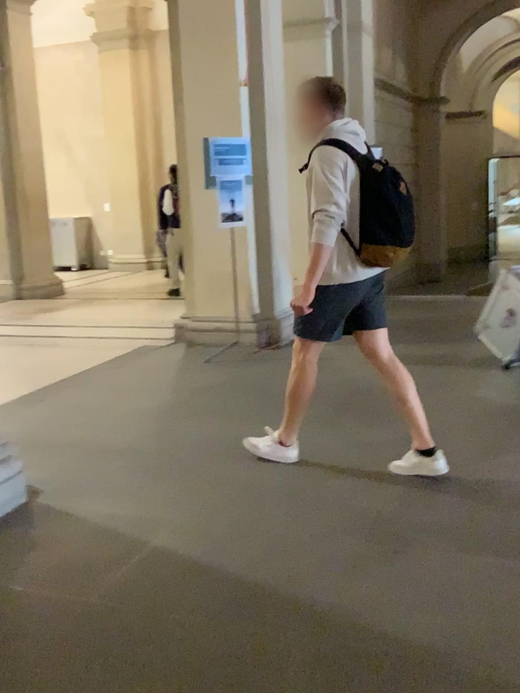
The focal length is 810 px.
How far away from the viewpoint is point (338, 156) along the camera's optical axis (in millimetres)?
3684

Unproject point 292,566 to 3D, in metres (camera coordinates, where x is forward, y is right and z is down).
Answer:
(3.06, 0.12, 0.81)

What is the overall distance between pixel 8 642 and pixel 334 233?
7.12 ft

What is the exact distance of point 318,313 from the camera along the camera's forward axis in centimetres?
392

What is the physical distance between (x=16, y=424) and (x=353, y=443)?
79.4 inches

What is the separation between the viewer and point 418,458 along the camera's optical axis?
12.8 feet

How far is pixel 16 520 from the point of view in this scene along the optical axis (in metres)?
3.59

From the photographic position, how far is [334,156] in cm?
369

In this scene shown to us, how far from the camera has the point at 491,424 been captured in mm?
4619

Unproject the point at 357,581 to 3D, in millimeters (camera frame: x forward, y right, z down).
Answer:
(2928, 342, 827)

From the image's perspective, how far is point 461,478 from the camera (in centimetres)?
386

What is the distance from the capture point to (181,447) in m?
4.47

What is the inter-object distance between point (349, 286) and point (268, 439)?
976 mm

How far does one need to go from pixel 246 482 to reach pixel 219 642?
4.54 feet

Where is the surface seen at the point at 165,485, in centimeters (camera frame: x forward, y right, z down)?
(392, -45, 67)

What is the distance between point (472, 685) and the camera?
7.65 feet
